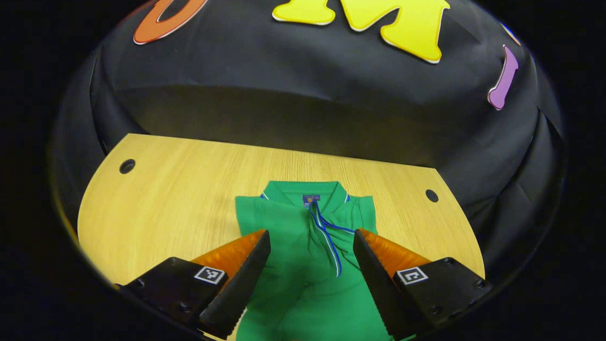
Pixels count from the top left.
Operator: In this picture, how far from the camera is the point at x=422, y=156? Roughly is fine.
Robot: About 0.44 m.
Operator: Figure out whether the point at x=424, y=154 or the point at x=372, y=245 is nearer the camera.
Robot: The point at x=372, y=245.
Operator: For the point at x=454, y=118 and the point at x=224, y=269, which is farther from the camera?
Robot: The point at x=454, y=118.
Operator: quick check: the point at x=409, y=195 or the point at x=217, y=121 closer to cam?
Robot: The point at x=217, y=121.
